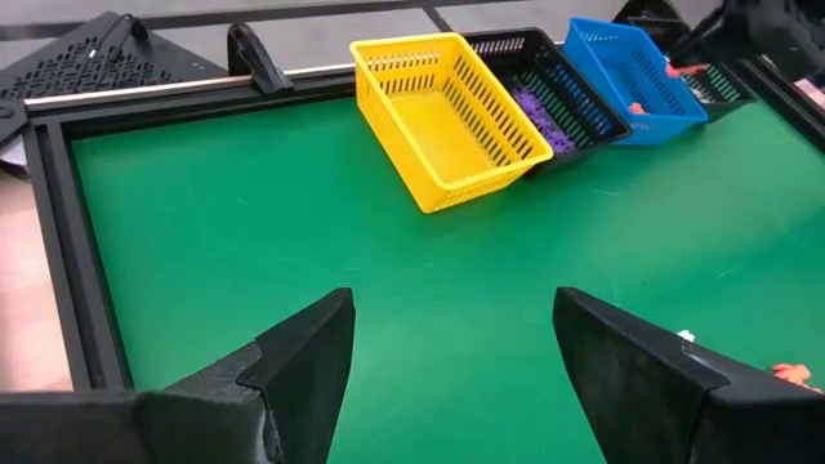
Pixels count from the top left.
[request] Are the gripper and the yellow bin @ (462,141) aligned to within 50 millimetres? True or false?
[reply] True.
